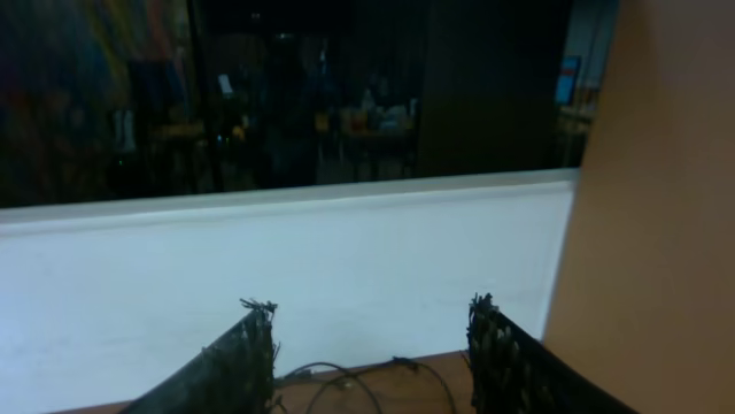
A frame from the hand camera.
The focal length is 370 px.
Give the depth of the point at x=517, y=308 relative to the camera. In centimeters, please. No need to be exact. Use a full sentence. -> The camera sees the point at x=517, y=308 at a depth of 81 cm.
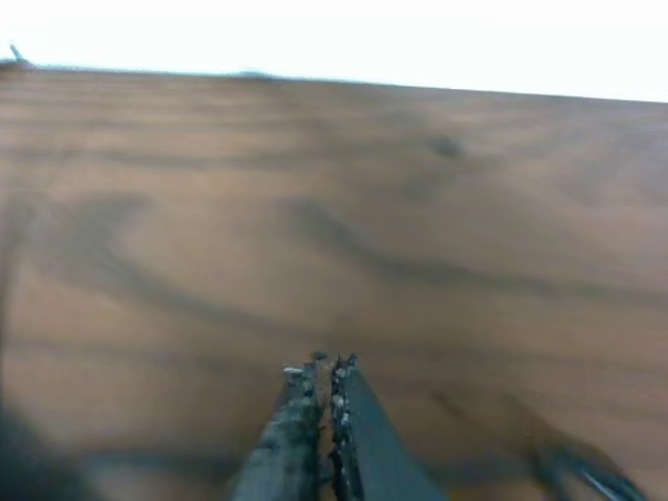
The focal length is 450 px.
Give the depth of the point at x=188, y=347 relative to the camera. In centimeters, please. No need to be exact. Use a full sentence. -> The camera sees the point at x=188, y=347 at a depth of 14 cm.
